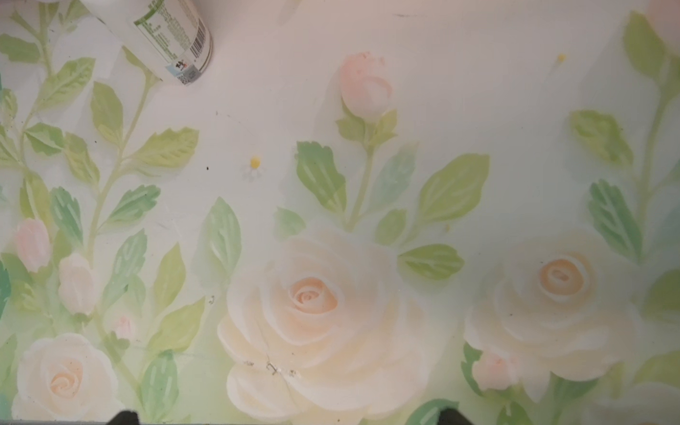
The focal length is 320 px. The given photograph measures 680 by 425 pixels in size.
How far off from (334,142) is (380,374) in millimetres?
143

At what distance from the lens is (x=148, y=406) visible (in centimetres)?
20.0

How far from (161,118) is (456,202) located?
209 millimetres

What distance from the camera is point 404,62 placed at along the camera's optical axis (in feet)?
0.742

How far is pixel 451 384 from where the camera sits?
0.206 m

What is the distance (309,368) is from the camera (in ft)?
0.673

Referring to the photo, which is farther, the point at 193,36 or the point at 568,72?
the point at 568,72

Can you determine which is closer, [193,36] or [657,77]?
[193,36]

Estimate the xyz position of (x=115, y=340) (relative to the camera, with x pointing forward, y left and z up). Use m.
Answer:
(0.205, 0.163, -0.087)

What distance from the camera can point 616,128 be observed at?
22.3 centimetres

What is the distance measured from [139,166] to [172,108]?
4.6 centimetres

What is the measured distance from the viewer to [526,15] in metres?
0.230

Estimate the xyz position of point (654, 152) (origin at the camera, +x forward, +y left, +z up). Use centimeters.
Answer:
(22.2, -17.7, 3.1)

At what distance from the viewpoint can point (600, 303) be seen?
8.38 inches

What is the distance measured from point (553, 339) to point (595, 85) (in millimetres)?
143

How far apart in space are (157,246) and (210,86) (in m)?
0.113

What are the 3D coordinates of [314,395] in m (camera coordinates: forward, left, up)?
(0.204, 0.017, -0.112)

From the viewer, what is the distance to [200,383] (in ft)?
0.666

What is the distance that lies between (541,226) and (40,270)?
0.348 metres

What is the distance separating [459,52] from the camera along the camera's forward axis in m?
0.227
